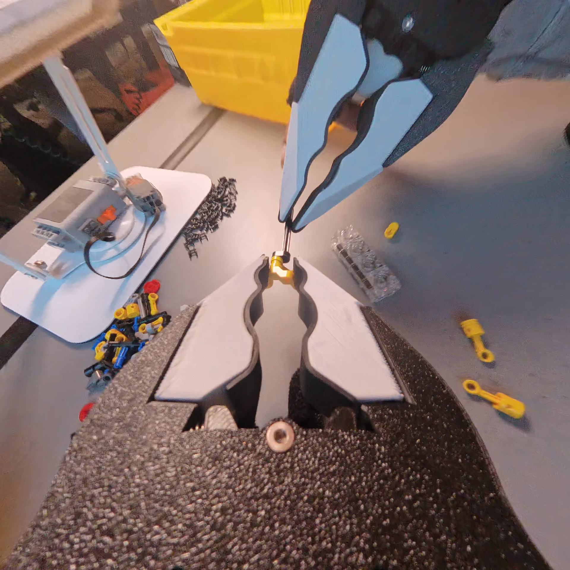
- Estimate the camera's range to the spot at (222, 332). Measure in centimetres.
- 8 cm.
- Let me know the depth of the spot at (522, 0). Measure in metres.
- Approximately 0.15 m.
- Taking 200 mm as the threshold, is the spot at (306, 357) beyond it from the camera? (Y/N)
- N.
